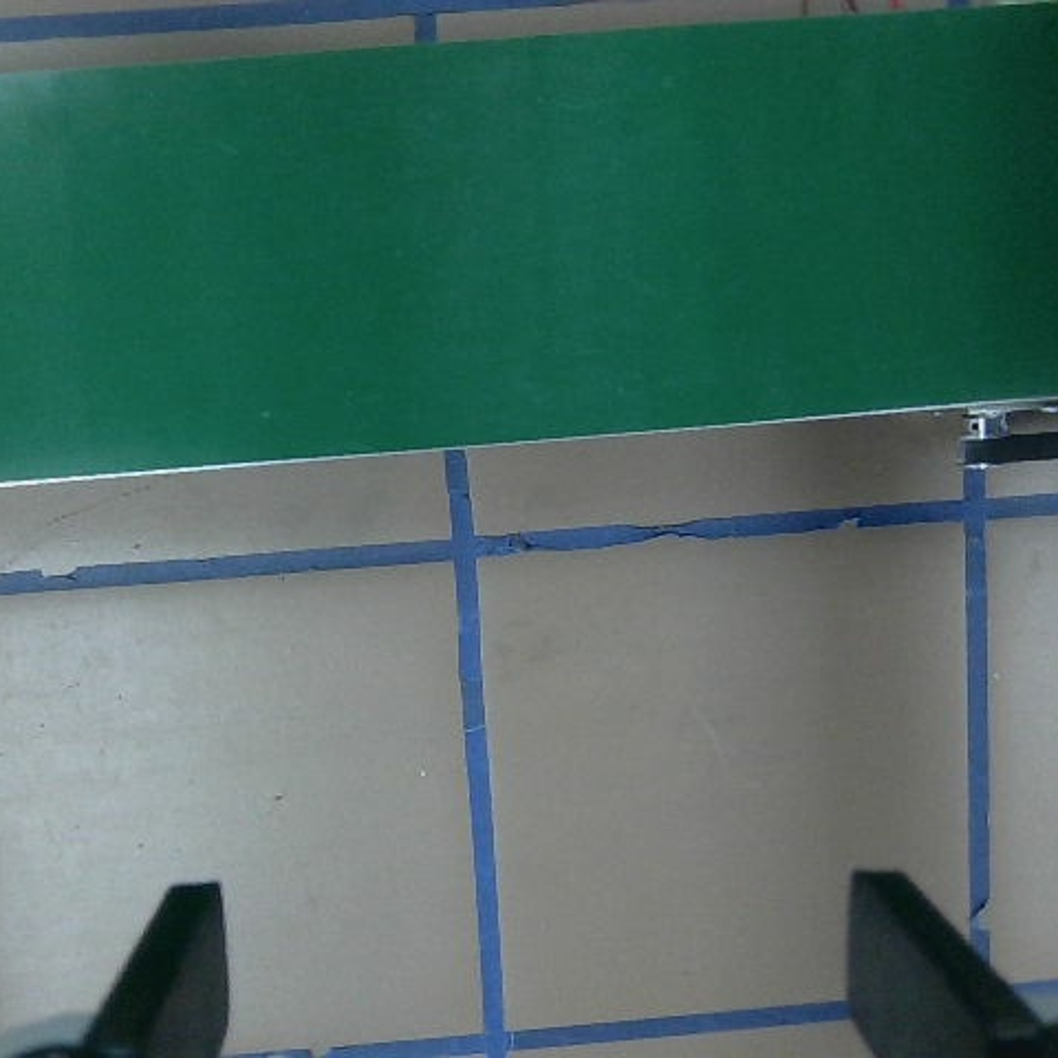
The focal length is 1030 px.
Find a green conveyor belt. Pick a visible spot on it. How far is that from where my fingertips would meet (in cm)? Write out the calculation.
Where the fingertips would meet: at (529, 898), depth ≈ 16.0 cm
Green conveyor belt: at (613, 232), depth ≈ 38.7 cm
Ahead = object depth − fingertip depth = 38.7 − 16.0 = 22.7 cm
Right of the fingertips ≈ 4.8 cm
Down from the fingertips ≈ -17.0 cm
Distance = √(ahead² + right² + down²) = √(22.7² + 4.8² + (-17.0)²) = 28.8 cm
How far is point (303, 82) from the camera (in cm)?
38.0
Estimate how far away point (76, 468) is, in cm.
38.8
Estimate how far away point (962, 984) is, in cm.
11.4
